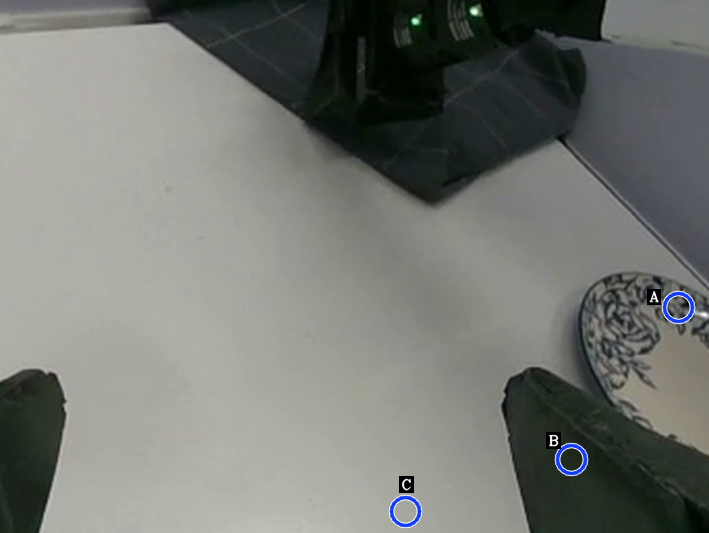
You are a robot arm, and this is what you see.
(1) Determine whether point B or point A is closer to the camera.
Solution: point B
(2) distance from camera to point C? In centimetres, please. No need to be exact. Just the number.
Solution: 48
